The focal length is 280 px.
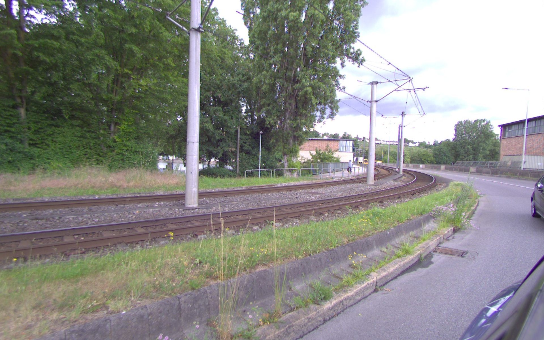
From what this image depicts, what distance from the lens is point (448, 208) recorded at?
7369mm

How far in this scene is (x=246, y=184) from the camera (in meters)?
16.0

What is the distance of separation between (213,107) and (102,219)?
17411 millimetres

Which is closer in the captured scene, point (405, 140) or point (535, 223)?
point (535, 223)

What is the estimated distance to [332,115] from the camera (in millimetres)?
26347

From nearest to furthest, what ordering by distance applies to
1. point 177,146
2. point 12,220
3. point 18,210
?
point 12,220 < point 18,210 < point 177,146

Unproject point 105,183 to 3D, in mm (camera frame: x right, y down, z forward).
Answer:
(-6978, 698, 12072)

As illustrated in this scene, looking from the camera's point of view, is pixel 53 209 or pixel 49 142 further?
pixel 49 142

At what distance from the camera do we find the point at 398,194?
12868 millimetres

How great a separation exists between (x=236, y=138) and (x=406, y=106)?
16118 millimetres

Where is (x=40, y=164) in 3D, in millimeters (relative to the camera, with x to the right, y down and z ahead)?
(-11232, -94, 13877)

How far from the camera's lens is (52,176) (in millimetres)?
12385

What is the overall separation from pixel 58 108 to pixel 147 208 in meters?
10.3

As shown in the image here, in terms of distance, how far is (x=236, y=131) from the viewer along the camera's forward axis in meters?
27.5

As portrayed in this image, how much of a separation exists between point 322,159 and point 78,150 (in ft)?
92.3

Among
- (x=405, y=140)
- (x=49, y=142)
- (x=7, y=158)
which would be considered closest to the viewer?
(x=7, y=158)

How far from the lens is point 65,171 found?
13.1m

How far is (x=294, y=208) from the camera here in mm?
9523

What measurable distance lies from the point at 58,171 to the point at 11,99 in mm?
3668

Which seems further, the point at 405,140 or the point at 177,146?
the point at 177,146

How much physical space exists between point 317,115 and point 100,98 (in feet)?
55.0

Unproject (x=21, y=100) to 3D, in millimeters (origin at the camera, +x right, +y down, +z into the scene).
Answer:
(-11562, -2971, 13159)

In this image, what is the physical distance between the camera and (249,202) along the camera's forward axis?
404 inches
